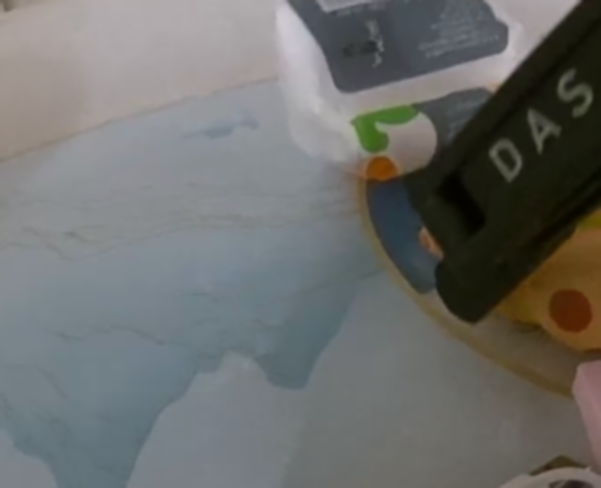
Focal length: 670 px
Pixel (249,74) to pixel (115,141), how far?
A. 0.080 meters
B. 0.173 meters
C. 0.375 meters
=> A.
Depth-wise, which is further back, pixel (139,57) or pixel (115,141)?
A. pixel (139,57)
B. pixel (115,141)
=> A.
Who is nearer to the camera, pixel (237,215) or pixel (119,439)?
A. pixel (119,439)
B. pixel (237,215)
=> A.
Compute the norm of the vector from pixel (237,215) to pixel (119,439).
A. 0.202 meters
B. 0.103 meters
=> B.
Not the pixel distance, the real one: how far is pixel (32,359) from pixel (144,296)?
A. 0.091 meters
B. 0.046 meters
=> B.
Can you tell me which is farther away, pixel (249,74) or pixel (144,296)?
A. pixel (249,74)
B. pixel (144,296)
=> A.
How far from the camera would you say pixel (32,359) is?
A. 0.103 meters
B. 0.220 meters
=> B.
